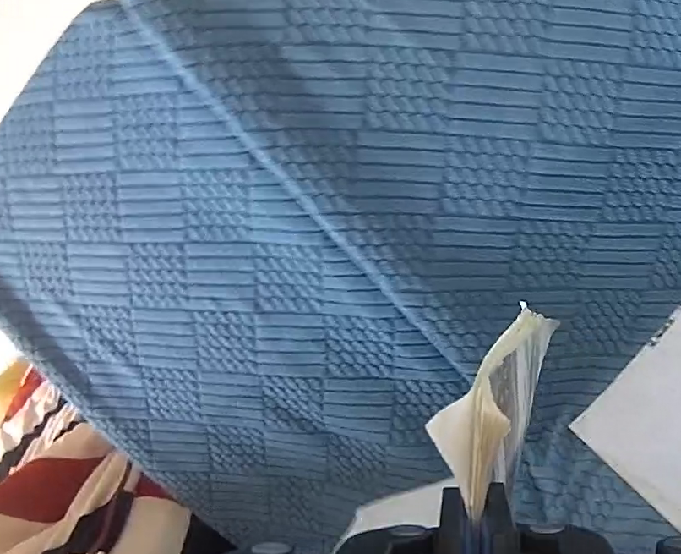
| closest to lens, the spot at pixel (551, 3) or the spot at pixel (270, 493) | spot at pixel (551, 3) |
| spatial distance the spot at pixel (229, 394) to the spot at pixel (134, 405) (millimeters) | 95 |
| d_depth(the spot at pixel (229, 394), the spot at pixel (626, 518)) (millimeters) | 132 |
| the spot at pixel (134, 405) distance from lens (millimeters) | 533 |
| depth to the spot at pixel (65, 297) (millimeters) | 508 |
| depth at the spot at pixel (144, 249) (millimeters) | 478 |
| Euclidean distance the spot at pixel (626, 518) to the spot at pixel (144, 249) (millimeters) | 410 |
